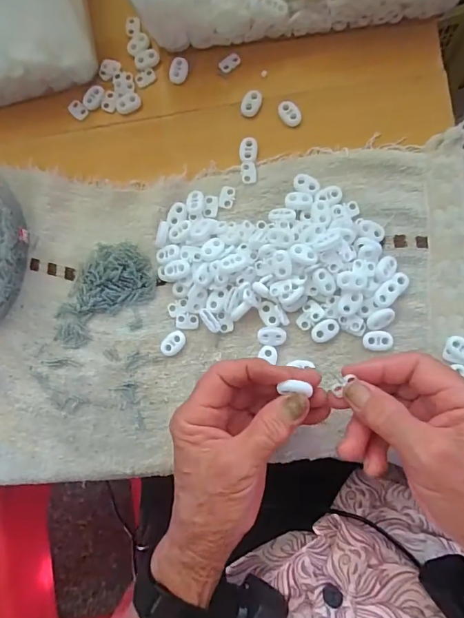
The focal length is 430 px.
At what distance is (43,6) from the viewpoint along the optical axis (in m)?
0.324

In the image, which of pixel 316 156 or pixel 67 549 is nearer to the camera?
pixel 316 156

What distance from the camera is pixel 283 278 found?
33.3 centimetres

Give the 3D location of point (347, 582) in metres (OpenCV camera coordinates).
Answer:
(0.083, 0.197, 0.308)

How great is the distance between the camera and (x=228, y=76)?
1.227 feet

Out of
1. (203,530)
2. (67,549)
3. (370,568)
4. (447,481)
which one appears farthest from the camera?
(67,549)

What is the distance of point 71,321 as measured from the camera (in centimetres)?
36.3

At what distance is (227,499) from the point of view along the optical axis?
255 mm

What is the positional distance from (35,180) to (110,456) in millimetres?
245

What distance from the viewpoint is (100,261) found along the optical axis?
359 mm

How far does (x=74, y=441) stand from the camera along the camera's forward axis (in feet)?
1.172

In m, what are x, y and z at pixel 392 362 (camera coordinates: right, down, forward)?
(0.101, 0.034, 0.271)

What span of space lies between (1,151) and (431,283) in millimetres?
388

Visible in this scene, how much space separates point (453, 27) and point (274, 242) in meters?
0.551

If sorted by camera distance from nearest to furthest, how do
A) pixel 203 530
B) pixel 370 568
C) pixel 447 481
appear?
pixel 447 481 → pixel 203 530 → pixel 370 568

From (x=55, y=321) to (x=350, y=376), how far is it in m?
0.246

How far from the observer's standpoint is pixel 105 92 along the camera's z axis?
379 mm

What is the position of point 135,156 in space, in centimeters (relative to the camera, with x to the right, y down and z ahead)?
(-8.6, -13.6, 38.0)

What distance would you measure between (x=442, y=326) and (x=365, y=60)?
236 millimetres

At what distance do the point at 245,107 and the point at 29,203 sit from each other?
0.204 m

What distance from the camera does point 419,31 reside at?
357 millimetres

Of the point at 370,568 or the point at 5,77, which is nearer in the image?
the point at 370,568

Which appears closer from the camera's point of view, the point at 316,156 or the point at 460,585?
the point at 460,585
